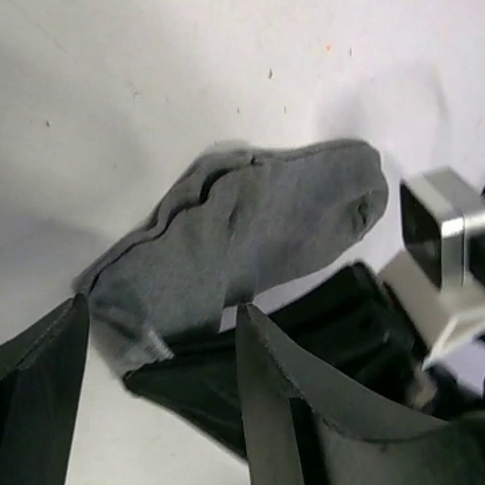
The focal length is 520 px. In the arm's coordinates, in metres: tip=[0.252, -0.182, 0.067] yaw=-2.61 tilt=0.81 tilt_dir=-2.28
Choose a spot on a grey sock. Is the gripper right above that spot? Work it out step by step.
Grey sock: at (250, 221)
Going straight down, the gripper lands at: (49, 229)
Error right in the image ≈ 0.102 m
Error up in the image ≈ -0.039 m
Image right, in the arm's axes = (cos(yaw), sin(yaw)) = (cos(-2.61), sin(-2.61)) = (-0.862, -0.507)
Image up, in the arm's axes = (-sin(yaw), cos(yaw)) = (0.507, -0.862)
Move = error right × image right + error up × image up = 0.102 × (-0.862, -0.507) + (-0.039) × (0.507, -0.862) = (-0.108, -0.018) m
Goal = tip + move = (0.252, -0.182) + (-0.108, -0.018) = (0.144, -0.200) m
Distance to move = √((-0.108)² + (-0.018)²) = 0.109 m
Lined up (within 0.02 m)? 0.109 ≥ 0.02, so no
